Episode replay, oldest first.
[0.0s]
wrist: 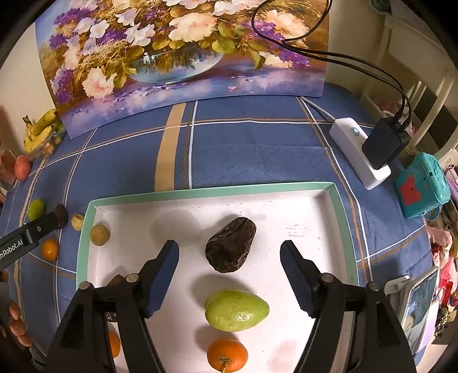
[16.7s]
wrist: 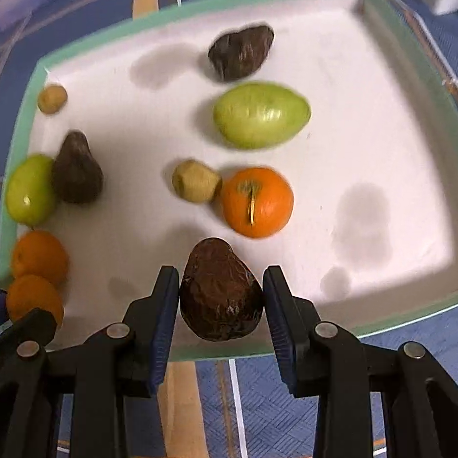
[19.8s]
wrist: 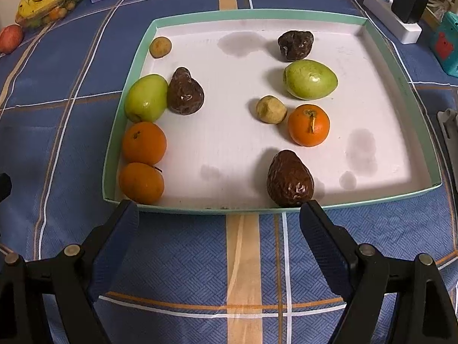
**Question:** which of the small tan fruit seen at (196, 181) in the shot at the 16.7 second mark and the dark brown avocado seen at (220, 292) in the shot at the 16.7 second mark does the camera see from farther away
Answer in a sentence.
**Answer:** That would be the small tan fruit.

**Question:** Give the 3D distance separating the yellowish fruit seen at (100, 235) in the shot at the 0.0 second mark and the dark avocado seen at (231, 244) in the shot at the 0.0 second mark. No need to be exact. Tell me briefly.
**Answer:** Close to 15 centimetres.

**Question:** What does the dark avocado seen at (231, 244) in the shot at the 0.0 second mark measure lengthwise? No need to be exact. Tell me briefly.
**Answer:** 5 centimetres end to end.

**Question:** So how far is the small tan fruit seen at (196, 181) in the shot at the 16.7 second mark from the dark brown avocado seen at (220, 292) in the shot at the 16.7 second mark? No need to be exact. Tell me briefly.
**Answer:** About 6 centimetres, straight-line.

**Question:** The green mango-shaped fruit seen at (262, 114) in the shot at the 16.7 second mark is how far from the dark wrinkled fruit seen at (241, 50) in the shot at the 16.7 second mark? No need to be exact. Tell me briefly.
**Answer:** 5 centimetres

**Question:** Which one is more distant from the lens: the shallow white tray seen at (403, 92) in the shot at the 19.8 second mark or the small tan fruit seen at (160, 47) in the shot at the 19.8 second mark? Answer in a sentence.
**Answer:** The small tan fruit is deeper.

